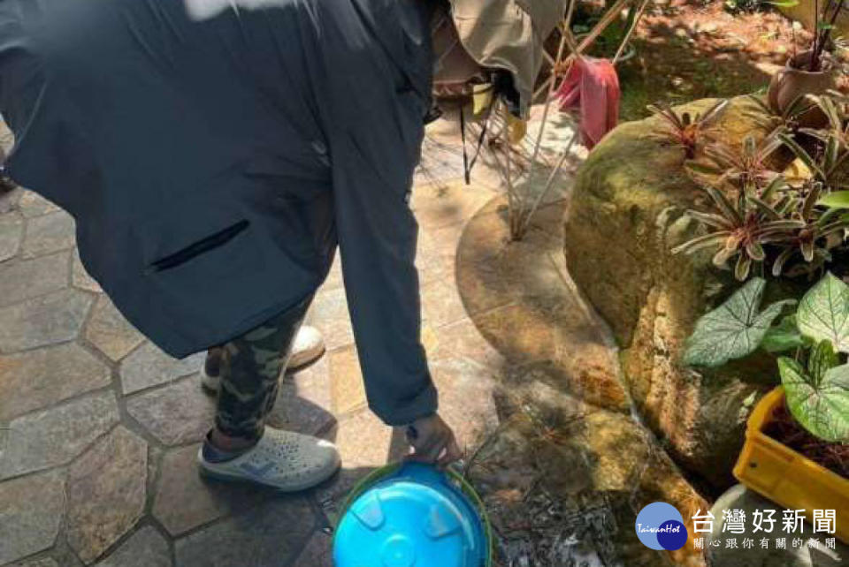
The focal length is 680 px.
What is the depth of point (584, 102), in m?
2.443
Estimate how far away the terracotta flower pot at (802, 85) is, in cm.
248.6
